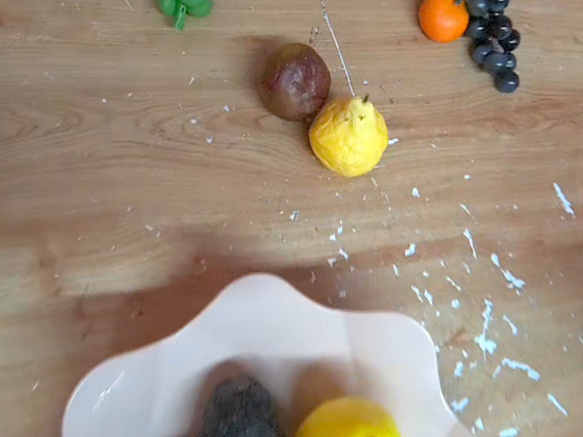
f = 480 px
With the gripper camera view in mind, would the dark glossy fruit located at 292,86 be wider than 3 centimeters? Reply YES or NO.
YES
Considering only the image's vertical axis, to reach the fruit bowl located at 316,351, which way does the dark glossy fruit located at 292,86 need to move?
Down
